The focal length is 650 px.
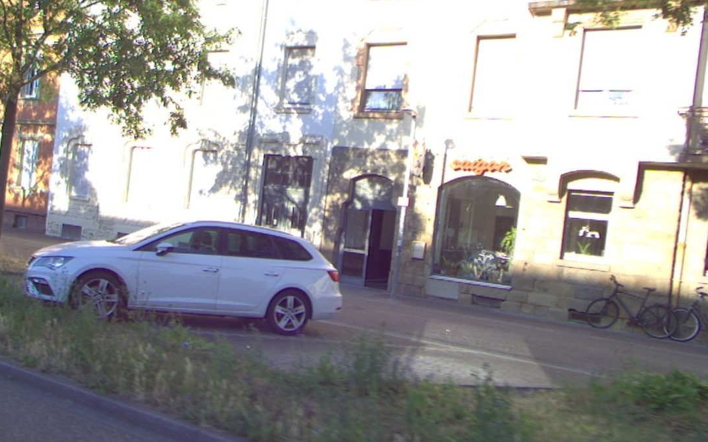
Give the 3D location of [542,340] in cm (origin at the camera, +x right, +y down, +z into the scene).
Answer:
(345, 214, 1239)

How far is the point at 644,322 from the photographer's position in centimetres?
1491

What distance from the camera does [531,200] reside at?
53.5ft

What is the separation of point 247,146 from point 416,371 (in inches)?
537

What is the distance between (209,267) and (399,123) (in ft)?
35.1

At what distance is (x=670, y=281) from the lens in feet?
49.4

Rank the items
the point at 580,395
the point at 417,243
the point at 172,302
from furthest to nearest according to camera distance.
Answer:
1. the point at 417,243
2. the point at 172,302
3. the point at 580,395

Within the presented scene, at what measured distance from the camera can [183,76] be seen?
12.6 m

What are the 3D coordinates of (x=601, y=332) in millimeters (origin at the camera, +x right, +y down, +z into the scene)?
(5360, 2359, 14813)

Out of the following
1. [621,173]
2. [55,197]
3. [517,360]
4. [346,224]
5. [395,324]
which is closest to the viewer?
[517,360]

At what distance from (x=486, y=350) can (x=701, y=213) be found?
7.34 m

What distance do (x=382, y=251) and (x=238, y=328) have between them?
541 inches

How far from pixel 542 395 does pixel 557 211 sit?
9592mm

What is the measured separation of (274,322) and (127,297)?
84.5 inches

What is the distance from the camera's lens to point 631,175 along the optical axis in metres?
15.0

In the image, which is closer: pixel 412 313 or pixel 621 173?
pixel 412 313

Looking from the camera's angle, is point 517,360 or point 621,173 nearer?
point 517,360

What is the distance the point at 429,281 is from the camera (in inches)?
678

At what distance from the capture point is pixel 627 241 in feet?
50.5

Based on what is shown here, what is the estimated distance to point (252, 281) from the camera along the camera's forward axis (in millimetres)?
8708

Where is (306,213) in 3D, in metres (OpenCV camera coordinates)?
(-1.43, -0.23, 19.31)

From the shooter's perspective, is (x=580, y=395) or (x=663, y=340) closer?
(x=580, y=395)

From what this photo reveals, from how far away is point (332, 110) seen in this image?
19.0 metres
